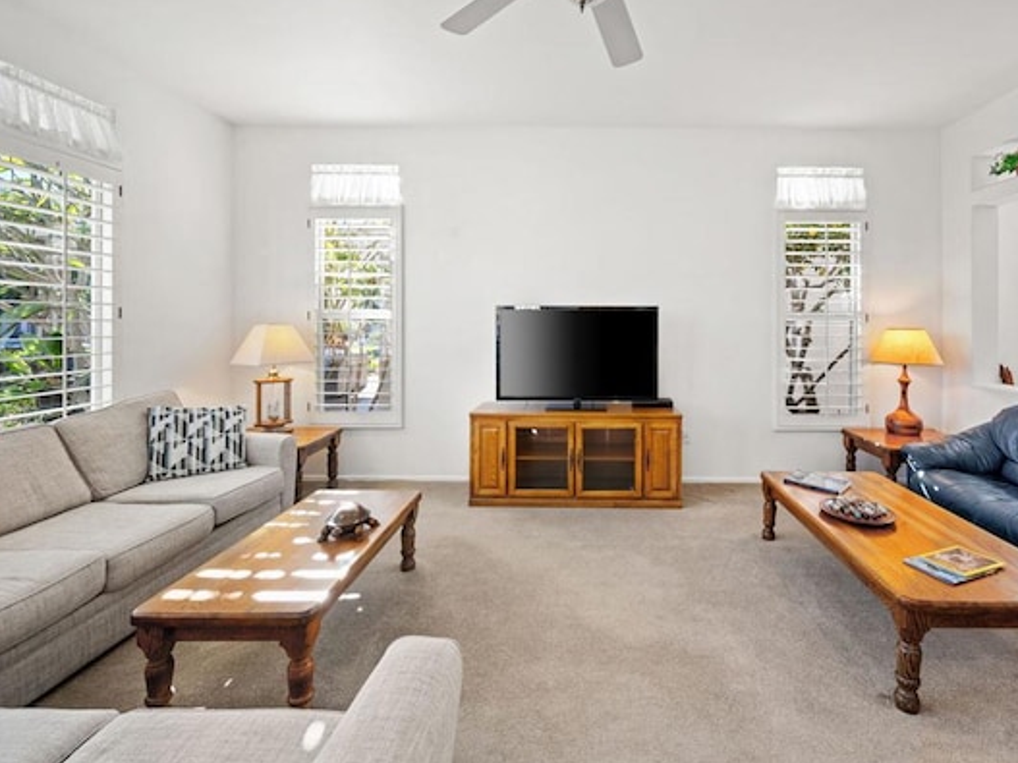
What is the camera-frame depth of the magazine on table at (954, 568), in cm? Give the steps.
Opposite edges: (904, 561), (1004, 566)
Real size parallel to the image plane: about 36.9 cm
Size in pixels = sqrt((1004 - 904)^2 + (566 - 561)^2) = 100 px
Focal length: about 610 px
Distance from the camera = focal length * real size / size in pixels = 610 * 36.9 / 100 = 225.1 cm
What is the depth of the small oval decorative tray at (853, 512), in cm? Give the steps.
Opposite edges: (820, 504), (895, 519)
Real size parallel to the image plane: about 34.6 cm
Size in pixels = sqrt((895 - 820)^2 + (519 - 504)^2) = 76 px
Distance from the camera = focal length * real size / size in pixels = 610 * 34.6 / 76 = 277.7 cm
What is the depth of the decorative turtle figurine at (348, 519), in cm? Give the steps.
Opposite edges: (318, 539), (371, 513)
Real size parallel to the image plane: about 24.9 cm
Size in pixels = sqrt((371 - 318)^2 + (539 - 513)^2) = 59 px
Distance from the camera = focal length * real size / size in pixels = 610 * 24.9 / 59 = 257.4 cm
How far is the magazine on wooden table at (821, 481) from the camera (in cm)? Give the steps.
Opposite edges: (784, 477), (850, 486)
Real size parallel to the image plane: about 36.4 cm
Size in pixels = sqrt((850 - 784)^2 + (486 - 477)^2) = 67 px
Distance from the camera = focal length * real size / size in pixels = 610 * 36.4 / 67 = 331.4 cm
